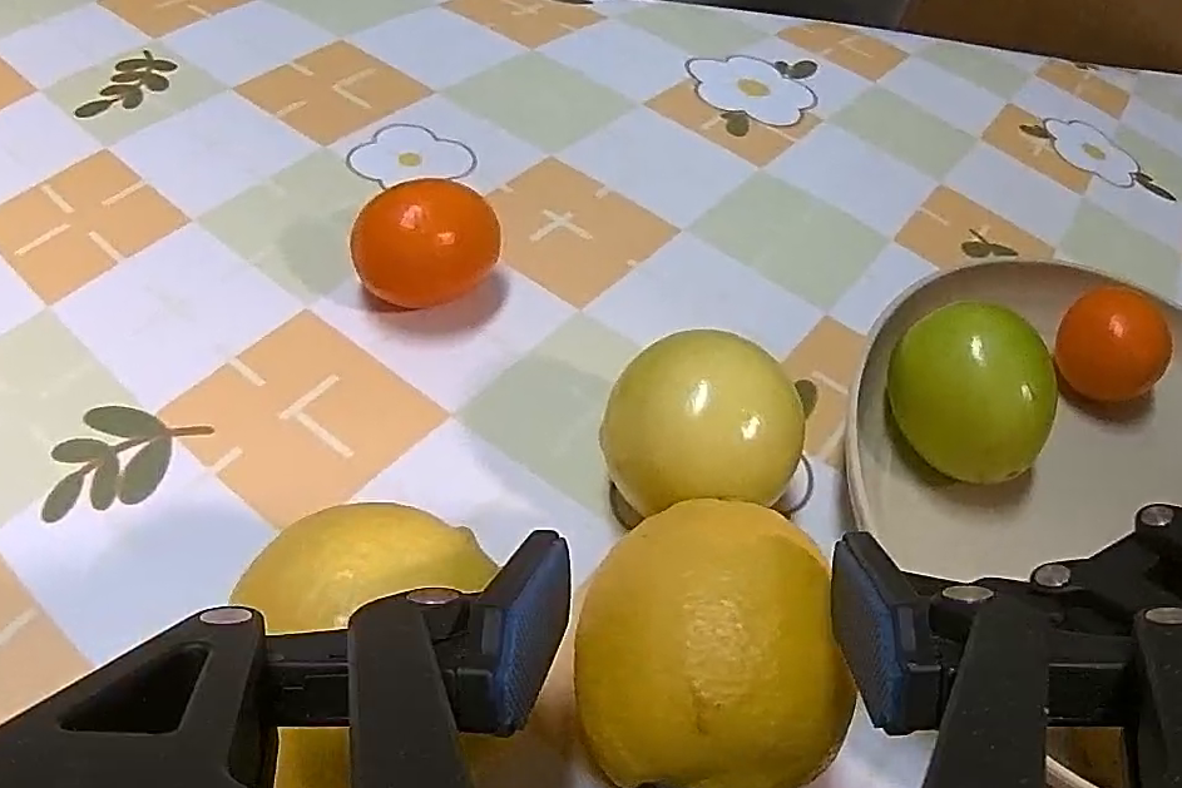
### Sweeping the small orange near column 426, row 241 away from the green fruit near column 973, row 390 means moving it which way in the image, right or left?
left

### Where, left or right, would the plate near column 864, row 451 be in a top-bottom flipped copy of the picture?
right

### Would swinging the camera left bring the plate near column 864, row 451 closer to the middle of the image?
no

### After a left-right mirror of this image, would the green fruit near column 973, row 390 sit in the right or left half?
left

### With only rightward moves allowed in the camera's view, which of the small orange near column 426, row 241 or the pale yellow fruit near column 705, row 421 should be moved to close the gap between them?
the small orange

